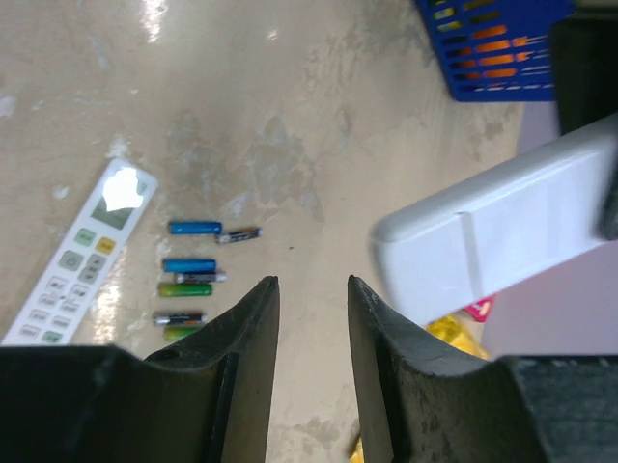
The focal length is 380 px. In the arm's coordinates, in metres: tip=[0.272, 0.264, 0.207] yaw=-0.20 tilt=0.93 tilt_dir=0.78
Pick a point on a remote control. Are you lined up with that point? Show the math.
Remote control: at (52, 313)
Where the gripper would land if it went straight down: (172, 231)
Gap right in the image ≈ -0.083 m
Gap up in the image ≈ -0.047 m
Image right, in the arm's axes = (cos(yaw), sin(yaw)) = (cos(-0.20), sin(-0.20)) = (0.980, -0.199)
Image up, in the arm's axes = (-sin(yaw), cos(yaw)) = (0.199, 0.980)
Move = gap right * image right + gap up * image up = -0.083 * (0.980, -0.199) + (-0.047) * (0.199, 0.980) = (-0.091, -0.030) m
New position = tip + move = (0.272, 0.264) + (-0.091, -0.030) = (0.181, 0.234) m
Length of the move = sqrt((-0.091)^2 + (-0.030)^2) = 0.096 m
Lined up (within 0.02 m)? 0.096 >= 0.02, so no
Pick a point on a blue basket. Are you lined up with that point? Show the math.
Blue basket: at (490, 42)
Where the gripper would land if it went straight down: (172, 231)
Gap right in the image ≈ 0.317 m
Gap up in the image ≈ 0.185 m
Image right, in the arm's axes = (cos(yaw), sin(yaw)) = (cos(-0.20), sin(-0.20)) = (0.980, -0.199)
Image up, in the arm's axes = (-sin(yaw), cos(yaw)) = (0.199, 0.980)
Move = gap right * image right + gap up * image up = 0.317 * (0.980, -0.199) + 0.185 * (0.199, 0.980) = (0.347, 0.118) m
New position = tip + move = (0.272, 0.264) + (0.347, 0.118) = (0.619, 0.382) m
Length of the move = sqrt(0.347^2 + 0.118^2) = 0.367 m
Lined up (within 0.02 m)? 0.367 >= 0.02, so no
